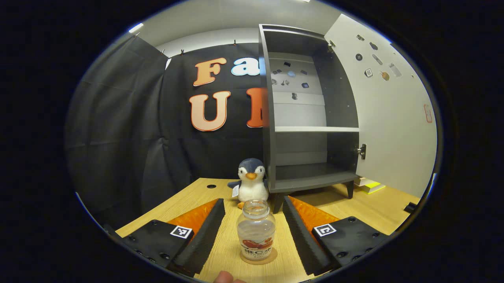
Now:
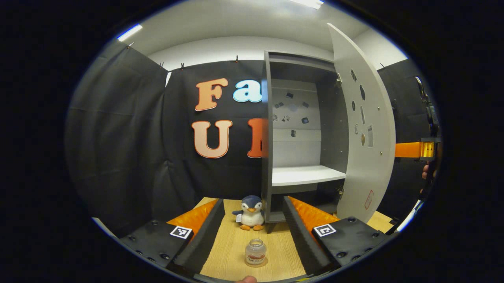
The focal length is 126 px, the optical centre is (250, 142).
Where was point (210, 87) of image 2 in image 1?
[208, 65]
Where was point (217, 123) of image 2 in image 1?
[215, 95]
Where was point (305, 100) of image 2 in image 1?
[303, 69]
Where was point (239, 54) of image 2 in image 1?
[237, 39]
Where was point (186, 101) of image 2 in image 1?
[185, 79]
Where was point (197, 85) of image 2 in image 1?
[196, 65]
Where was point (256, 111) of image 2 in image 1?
[255, 83]
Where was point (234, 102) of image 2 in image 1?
[232, 76]
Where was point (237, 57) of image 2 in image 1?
[234, 41]
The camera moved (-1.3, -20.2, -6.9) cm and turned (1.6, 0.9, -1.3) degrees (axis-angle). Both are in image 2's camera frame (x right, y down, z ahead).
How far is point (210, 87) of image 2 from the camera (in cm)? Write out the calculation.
Match in image 1: (208, 65)
Lens distortion: too large to triangulate
Estimated depth ≈ 93.5 cm
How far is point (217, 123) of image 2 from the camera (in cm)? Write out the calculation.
Match in image 1: (215, 95)
Lens distortion: too large to triangulate
Estimated depth ≈ 90.1 cm
